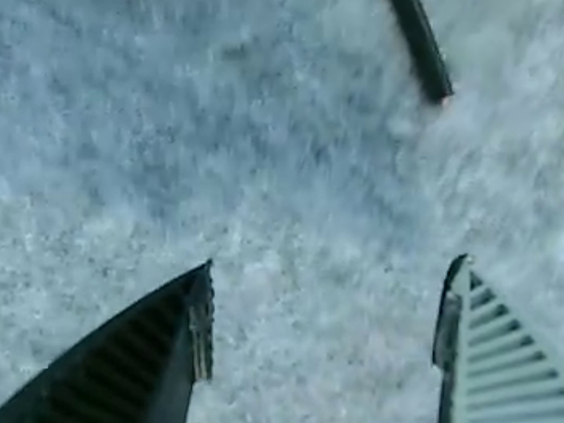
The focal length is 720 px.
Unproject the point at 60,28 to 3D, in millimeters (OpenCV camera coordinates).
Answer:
(-40, -33, 128)

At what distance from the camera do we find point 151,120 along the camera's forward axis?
131mm

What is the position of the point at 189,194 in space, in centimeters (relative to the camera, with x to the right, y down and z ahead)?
(-1.7, -0.3, 13.3)

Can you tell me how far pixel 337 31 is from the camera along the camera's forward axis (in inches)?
5.10

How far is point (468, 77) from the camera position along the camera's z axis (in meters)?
0.132

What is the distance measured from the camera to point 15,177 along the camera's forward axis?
0.131m

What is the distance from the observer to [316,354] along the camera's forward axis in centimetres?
13.8

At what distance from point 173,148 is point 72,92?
2.1 cm

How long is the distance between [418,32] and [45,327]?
8.7 centimetres

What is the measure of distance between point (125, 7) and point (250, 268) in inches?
2.07

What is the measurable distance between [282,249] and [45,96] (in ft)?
0.169

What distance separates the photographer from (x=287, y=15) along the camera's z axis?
0.422 ft

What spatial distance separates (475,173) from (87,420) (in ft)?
0.266

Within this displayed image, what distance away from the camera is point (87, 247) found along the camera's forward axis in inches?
5.27

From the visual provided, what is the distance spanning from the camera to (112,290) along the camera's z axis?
0.443 feet

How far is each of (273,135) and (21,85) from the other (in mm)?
46

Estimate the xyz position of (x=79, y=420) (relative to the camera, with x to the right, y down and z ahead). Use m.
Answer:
(-0.026, 0.026, 0.091)

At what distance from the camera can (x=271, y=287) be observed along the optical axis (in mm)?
136
